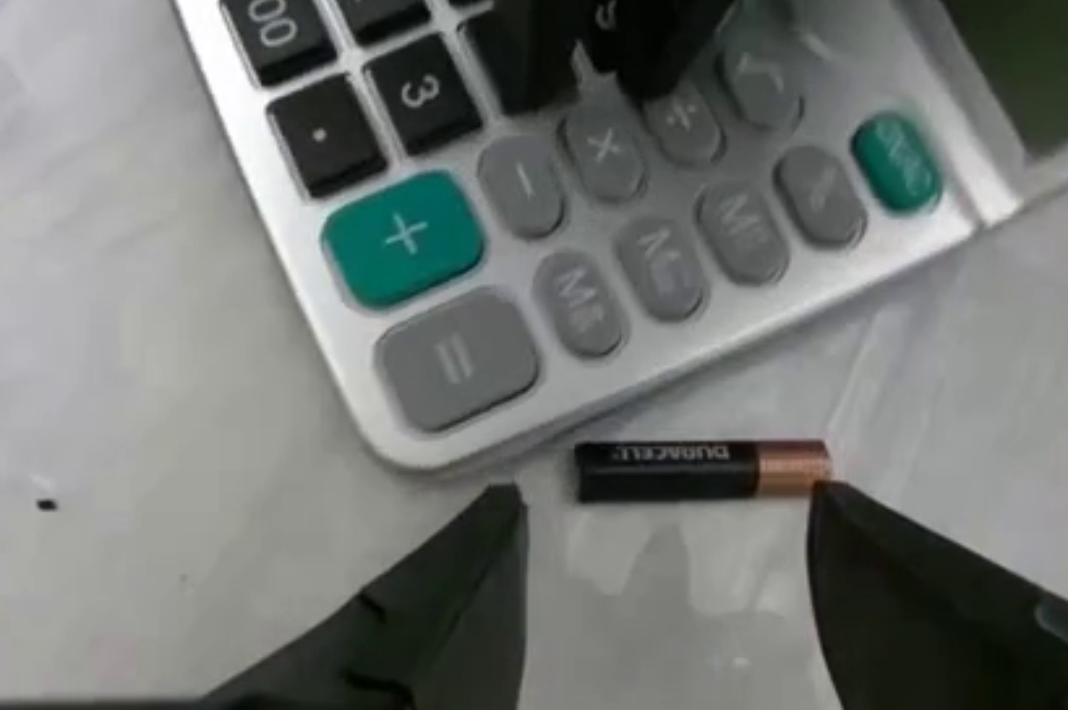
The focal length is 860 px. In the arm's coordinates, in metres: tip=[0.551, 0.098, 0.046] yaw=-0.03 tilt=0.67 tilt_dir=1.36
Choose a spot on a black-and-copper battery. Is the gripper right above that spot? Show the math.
Black-and-copper battery: at (628, 471)
Going straight down, the gripper lands at: (624, 573)
Gap right in the image ≈ 0.000 m
Gap up in the image ≈ 0.016 m
Image right, in the arm's axes = (cos(yaw), sin(yaw)) = (cos(-0.03), sin(-0.03)) = (1.000, -0.030)
Image up, in the arm's axes = (-sin(yaw), cos(yaw)) = (0.030, 1.000)
Move = gap right · image right + gap up · image up = 0.000 · (1.000, -0.030) + 0.016 · (0.030, 1.000) = (0.000, 0.016) m
New position = tip + move = (0.551, 0.098) + (0.000, 0.016) = (0.551, 0.114) m
Distance to move = √(0.000² + 0.016²) = 0.016 m
Lined up (within 0.02 m)? 0.016 < 0.02, so yes
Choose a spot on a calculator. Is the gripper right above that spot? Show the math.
Calculator: at (539, 254)
Going straight down, the gripper lands at: (624, 573)
Gap right in the image ≈ -0.016 m
Gap up in the image ≈ 0.050 m
Image right, in the arm's axes = (cos(yaw), sin(yaw)) = (cos(-0.03), sin(-0.03)) = (1.000, -0.030)
Image up, in the arm's axes = (-sin(yaw), cos(yaw)) = (0.030, 1.000)
Move = gap right · image right + gap up · image up = -0.016 · (1.000, -0.030) + 0.050 · (0.030, 1.000) = (-0.015, 0.050) m
New position = tip + move = (0.551, 0.098) + (-0.015, 0.050) = (0.536, 0.148) m
Distance to move = √((-0.015)² + 0.050²) = 0.052 m
Lined up (within 0.02 m)? 0.052 ≥ 0.02, so no
